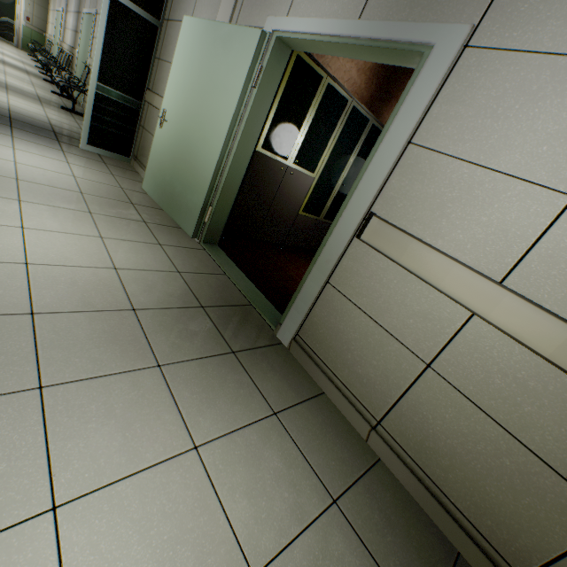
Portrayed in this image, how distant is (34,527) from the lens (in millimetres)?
864

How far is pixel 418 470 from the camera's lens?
1.57 m

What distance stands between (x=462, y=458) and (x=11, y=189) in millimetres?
3827

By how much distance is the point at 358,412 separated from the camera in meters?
1.81

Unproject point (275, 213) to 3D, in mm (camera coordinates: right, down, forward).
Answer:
(-105, -978, 3938)

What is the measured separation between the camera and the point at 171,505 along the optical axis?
106cm

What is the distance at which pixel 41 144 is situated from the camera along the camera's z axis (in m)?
3.72

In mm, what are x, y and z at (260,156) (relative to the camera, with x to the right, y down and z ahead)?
(-262, -1477, 3293)

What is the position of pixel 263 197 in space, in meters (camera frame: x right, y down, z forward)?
(-0.26, -1.11, 3.65)

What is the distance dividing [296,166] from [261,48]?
1352 millimetres

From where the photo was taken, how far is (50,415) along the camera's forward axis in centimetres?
114

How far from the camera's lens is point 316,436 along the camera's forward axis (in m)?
1.63

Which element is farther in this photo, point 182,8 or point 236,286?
point 182,8

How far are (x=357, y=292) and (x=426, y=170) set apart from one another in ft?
2.64

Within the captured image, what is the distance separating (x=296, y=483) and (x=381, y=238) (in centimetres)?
137

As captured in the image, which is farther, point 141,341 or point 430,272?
point 141,341

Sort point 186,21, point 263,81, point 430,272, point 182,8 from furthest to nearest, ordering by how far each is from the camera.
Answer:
point 182,8 > point 186,21 > point 263,81 > point 430,272

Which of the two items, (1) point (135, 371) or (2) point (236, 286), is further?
(2) point (236, 286)

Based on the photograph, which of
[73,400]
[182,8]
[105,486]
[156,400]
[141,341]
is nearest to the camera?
[105,486]

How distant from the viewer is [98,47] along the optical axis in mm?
3846

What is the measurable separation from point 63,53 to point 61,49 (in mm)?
740

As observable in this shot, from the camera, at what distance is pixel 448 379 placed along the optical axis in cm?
148

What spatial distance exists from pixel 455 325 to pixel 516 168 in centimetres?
78
